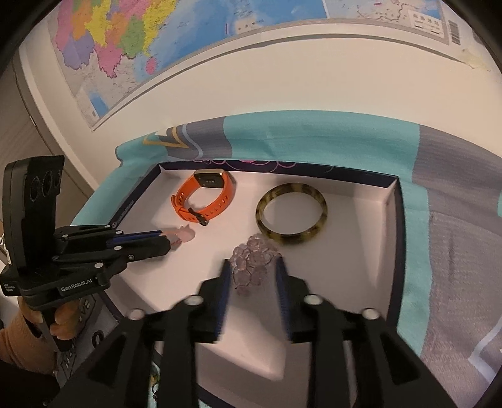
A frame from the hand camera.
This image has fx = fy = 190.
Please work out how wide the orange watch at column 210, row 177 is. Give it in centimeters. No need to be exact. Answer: 7 centimeters
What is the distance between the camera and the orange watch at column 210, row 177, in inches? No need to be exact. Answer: 8 inches
